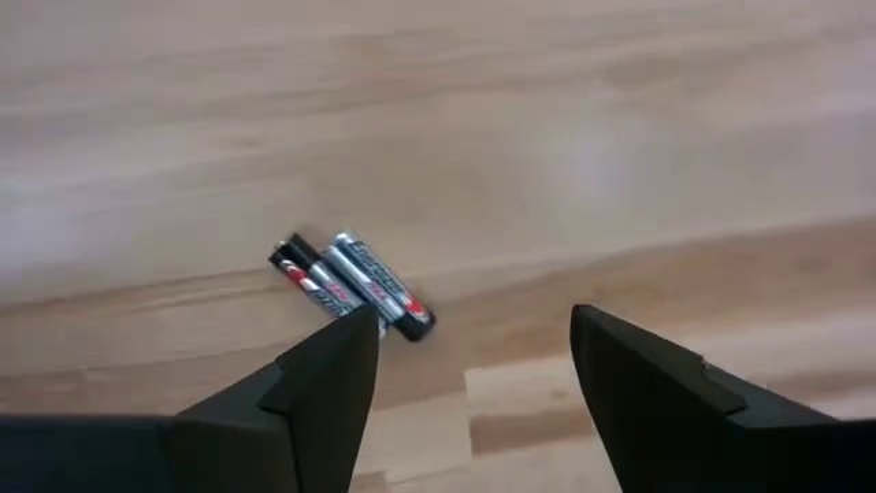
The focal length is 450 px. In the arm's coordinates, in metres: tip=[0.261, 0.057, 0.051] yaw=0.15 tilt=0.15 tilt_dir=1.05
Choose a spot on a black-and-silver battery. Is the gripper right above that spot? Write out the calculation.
Black-and-silver battery: pixel (418, 322)
Spot straight below the gripper: (451, 260)
Offset right in the picture ≈ -0.014 m
Offset up in the picture ≈ -0.021 m
Picture right, in the arm's axes = (cos(yaw), sin(yaw)) = (cos(0.15), sin(0.15)) = (0.989, 0.149)
Picture up, in the arm's axes = (-sin(yaw), cos(yaw)) = (-0.149, 0.989)
Move = offset right × picture right + offset up × picture up = -0.014 × (0.989, 0.149) + (-0.021) × (-0.149, 0.989) = (-0.011, -0.023) m
New position = tip + move = (0.261, 0.057) + (-0.011, -0.023) = (0.250, 0.034) m
Distance to move = √((-0.011)² + (-0.023)²) = 0.025 m
Lined up (within 0.02 m)? 0.025 ≥ 0.02, so no
